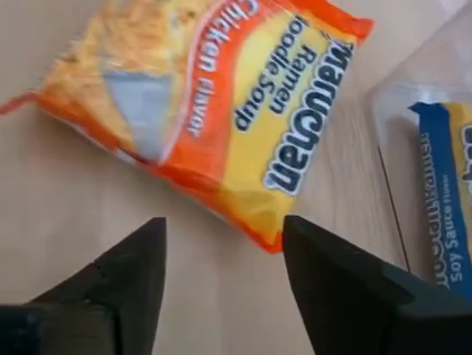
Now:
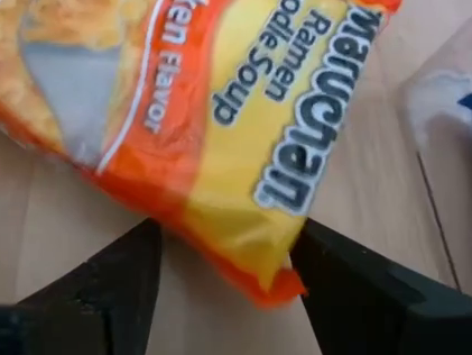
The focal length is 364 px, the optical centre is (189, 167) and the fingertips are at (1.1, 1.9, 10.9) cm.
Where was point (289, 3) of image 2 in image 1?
[287, 39]
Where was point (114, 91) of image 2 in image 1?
[167, 107]
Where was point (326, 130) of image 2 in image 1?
[311, 136]
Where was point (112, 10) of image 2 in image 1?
[162, 45]
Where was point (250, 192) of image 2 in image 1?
[261, 178]
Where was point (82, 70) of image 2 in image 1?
[144, 91]
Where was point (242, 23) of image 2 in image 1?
[254, 55]
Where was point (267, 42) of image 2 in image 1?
[271, 69]
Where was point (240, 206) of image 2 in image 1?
[254, 188]
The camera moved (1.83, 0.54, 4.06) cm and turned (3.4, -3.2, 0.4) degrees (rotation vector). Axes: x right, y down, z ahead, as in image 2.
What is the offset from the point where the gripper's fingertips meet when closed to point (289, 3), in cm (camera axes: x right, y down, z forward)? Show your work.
Same point in image 1: (287, 39)
Lens distortion: small
Without the rotation = (287, 39) rotated by (-3.4, 3.2, -0.4) degrees = (306, 60)
Shift in y = 60 - 3 = 57 px
Pixels from centre = 60 - 167 = -107 px
Depth = (focal length · move down - pixels from centre · move ahead) / shift = (364 · 0.54 - (-107) · 4.06) / 57 = (196.56 - (-434.42)) / 57 = 630.98 / 57 = 11.1 cm
Right of the camera = (x - centre x) · depth / focal length = (289 - 189) · 11.1 / 364 = 3.0 cm
Down from the camera = (y - centre y) · depth / focal length = (3 - 167) · 11.1 / 364 = -5.0 cm
From the fingertips = (right, down, depth) - fingertips = (3.0, -5.0, 11.1) - (1.1, 1.9, 10.9) = (1.9, -6.9, 0.2) cm
Between the fingers? no
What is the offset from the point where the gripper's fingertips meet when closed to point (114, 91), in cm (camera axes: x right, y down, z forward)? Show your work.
Same point in image 1: (167, 107)
Lens distortion: small
Without the rotation = (167, 107) rotated by (-3.4, 3.2, -0.4) degrees = (187, 129)
Shift in x = 187 - 114 = 73 px
Pixels from centre = 187 - 189 = -2 px
Depth = (focal length · move right - pixels from centre · move ahead) / shift = (364 · 1.83 - (-2) · 4.06) / 73 = (666.12 - (-8.12)) / 73 = 674.24 / 73 = 9.2 cm
Right of the camera = (x - centre x) · depth / focal length = (114 - 189) · 9.2 / 364 = -1.9 cm
Down from the camera = (y - centre y) · depth / focal length = (91 - 167) · 9.2 / 364 = -1.9 cm
From the fingertips = (right, down, depth) - fingertips = (-1.9, -1.9, 9.2) - (1.1, 1.9, 10.9) = (-3.0, -3.8, -1.7) cm
Between the fingers? no
